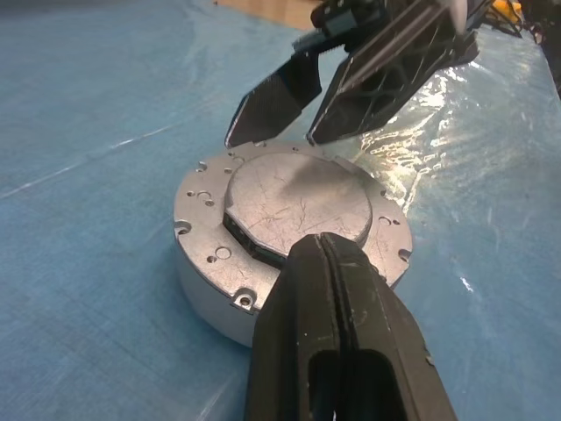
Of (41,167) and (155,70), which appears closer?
(41,167)

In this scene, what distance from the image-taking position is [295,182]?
0.132 m

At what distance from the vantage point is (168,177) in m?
0.199

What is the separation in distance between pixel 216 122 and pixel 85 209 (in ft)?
0.392

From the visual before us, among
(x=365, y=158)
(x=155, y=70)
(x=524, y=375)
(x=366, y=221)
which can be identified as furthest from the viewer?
(x=155, y=70)

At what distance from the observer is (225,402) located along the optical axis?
0.117 meters

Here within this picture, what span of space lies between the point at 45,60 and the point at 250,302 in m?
0.313

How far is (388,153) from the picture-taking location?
0.263m

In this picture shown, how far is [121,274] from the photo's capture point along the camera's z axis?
14.5cm

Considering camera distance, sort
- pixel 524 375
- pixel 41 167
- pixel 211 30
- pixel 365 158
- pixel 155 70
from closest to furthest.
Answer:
1. pixel 524 375
2. pixel 41 167
3. pixel 365 158
4. pixel 155 70
5. pixel 211 30

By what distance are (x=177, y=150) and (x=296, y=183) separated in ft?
0.390

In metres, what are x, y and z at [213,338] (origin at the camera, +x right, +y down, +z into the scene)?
(-0.027, 0.047, 0.132)

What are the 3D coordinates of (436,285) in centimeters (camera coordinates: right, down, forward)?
(8.0, 3.7, 17.8)

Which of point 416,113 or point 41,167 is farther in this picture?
point 416,113

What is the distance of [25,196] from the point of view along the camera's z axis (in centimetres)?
17.0

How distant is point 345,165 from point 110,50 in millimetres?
297

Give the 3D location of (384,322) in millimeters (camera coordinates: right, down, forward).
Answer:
(18, 19, 62)

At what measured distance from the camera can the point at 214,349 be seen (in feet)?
0.423

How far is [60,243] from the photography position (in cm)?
15.2

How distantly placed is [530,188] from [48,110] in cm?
36.1

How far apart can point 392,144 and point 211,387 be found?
0.225 metres

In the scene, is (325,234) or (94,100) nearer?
(325,234)

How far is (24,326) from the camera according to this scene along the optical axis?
123 mm
